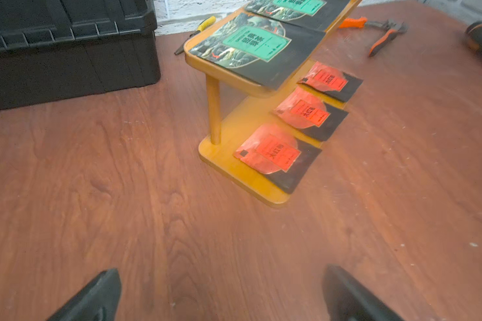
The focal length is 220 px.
To aim directly at the black toolbox @ [35, 25], the end effector must shift, in its own camera frame, up.
Relative to the jaws, the side-to-side position of the black toolbox @ [35, 25] is 0.252 meters to the left.
